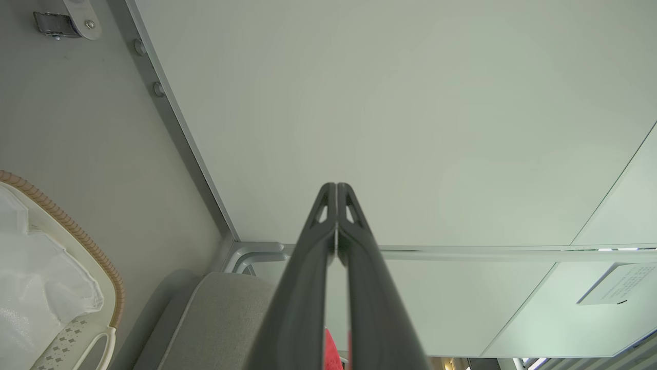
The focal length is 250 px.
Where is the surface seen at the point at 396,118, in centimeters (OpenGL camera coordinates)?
(15.5, 13.2, -57.0)

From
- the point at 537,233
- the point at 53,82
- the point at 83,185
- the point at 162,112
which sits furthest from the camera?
the point at 537,233

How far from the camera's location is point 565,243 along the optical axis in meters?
0.753

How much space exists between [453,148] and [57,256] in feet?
2.448

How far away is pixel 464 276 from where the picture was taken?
897 millimetres

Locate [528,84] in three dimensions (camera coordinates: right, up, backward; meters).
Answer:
(0.405, 0.187, -0.492)

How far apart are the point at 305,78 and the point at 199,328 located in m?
0.599

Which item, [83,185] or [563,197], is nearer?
[83,185]

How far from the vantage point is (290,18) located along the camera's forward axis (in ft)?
1.540

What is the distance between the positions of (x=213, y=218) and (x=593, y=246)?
125.0 centimetres

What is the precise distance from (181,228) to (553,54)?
3.165 feet

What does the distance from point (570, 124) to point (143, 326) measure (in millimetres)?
1081

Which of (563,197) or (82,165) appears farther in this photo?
(563,197)

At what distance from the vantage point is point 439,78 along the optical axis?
50.8 cm

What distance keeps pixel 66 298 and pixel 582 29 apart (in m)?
0.967

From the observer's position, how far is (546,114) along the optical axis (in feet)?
1.717

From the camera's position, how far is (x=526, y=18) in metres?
0.427

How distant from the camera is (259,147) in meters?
0.647

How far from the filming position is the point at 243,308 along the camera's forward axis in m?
0.583

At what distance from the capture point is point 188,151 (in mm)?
743

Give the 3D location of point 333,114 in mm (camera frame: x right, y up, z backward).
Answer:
(12, 142, -579)

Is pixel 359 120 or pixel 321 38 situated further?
pixel 359 120

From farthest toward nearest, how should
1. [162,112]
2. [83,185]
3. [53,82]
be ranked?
[162,112] → [83,185] → [53,82]
